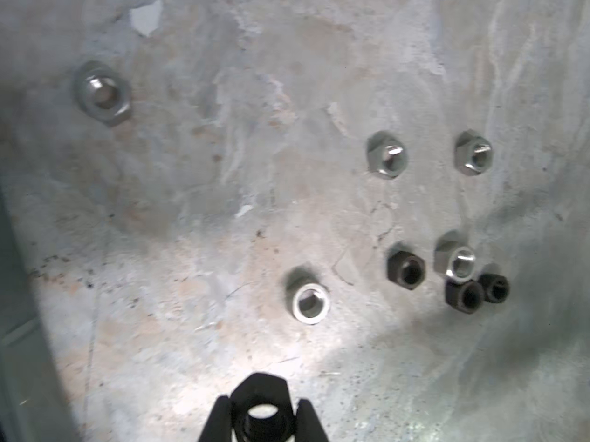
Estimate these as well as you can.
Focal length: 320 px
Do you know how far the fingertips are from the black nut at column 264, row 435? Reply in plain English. The distance separating the black nut at column 264, row 435 from the fingertips is 0.007 metres.
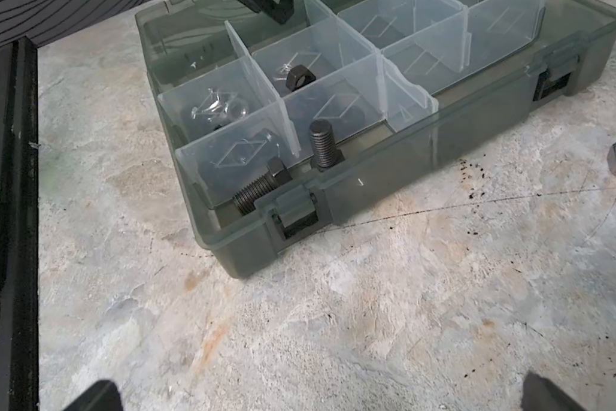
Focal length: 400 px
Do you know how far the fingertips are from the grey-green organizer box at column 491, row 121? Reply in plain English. The distance separating the grey-green organizer box at column 491, row 121 from the fingertips is 0.218 metres.
